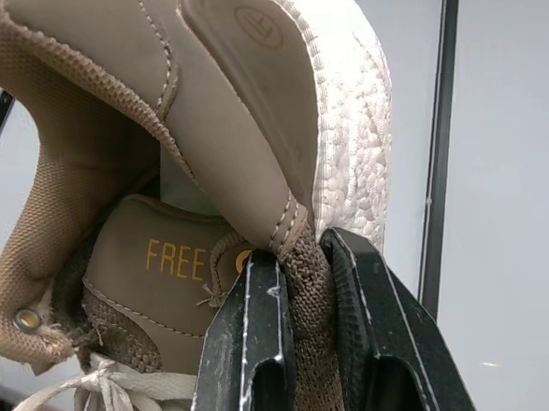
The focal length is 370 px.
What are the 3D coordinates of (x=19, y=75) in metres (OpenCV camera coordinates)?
(-0.053, -0.027, 0.075)

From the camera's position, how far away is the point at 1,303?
0.101 meters

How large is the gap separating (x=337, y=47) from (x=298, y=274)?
0.064 metres

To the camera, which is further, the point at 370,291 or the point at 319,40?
the point at 319,40

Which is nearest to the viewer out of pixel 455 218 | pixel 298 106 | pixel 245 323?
pixel 245 323

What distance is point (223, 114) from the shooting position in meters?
0.077

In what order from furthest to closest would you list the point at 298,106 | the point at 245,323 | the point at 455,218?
the point at 455,218
the point at 298,106
the point at 245,323

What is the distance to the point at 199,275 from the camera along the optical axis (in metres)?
0.106

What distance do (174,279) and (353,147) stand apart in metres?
0.065

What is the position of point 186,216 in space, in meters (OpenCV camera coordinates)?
(-0.026, 0.003, 0.110)

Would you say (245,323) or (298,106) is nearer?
(245,323)

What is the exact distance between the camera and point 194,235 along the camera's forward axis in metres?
0.108

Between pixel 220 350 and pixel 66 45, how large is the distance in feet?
0.201

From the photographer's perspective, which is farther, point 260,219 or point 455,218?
point 455,218

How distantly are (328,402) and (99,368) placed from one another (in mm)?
69

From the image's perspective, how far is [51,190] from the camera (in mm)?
106

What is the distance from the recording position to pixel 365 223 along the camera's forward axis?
0.357ft

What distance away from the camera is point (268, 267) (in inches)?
2.98

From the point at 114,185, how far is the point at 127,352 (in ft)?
0.172

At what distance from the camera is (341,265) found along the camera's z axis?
0.262 ft

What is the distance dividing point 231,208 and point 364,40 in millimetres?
72

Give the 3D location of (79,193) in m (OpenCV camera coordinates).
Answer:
(-0.060, -0.003, 0.111)

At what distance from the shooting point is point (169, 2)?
0.243ft
